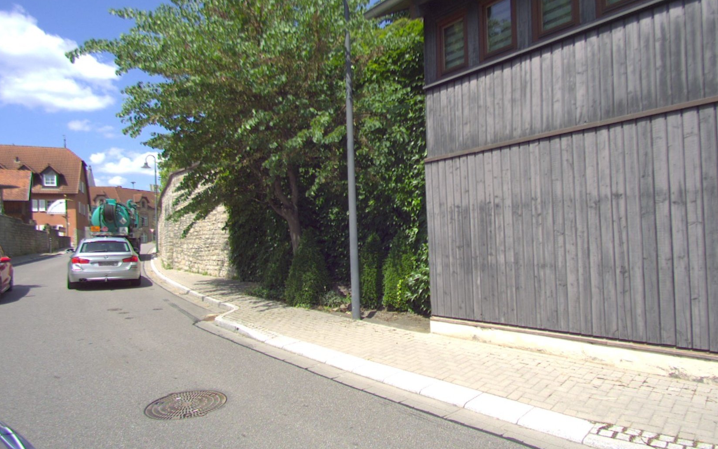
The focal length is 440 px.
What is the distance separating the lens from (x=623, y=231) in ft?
14.4

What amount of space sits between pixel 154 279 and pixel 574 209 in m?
15.4

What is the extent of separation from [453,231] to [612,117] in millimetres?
2322

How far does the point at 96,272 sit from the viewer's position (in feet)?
38.8

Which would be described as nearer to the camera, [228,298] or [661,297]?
[661,297]

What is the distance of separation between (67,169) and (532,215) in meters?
60.2

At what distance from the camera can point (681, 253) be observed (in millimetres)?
3997

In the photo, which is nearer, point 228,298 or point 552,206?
point 552,206

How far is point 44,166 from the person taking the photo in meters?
52.2

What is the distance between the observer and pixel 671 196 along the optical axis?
4045mm

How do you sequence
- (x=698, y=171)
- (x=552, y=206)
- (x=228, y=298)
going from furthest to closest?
1. (x=228, y=298)
2. (x=552, y=206)
3. (x=698, y=171)

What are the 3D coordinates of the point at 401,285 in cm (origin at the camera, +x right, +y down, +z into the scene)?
(80, 112, 816)

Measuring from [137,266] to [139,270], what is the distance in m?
0.16

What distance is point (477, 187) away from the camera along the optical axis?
18.7 feet

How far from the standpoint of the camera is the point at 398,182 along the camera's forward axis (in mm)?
9732

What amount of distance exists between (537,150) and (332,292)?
5355 millimetres

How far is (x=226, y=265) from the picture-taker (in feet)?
47.6

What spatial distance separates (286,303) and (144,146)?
602 centimetres

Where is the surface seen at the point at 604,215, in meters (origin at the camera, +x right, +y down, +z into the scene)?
(2.56, -0.09, 4.49)

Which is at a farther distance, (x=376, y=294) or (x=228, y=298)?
(x=228, y=298)

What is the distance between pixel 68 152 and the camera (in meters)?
55.1

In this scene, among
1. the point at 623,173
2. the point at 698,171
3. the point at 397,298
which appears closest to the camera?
the point at 698,171

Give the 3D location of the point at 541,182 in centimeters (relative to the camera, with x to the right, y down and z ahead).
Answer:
(214, -48, 507)
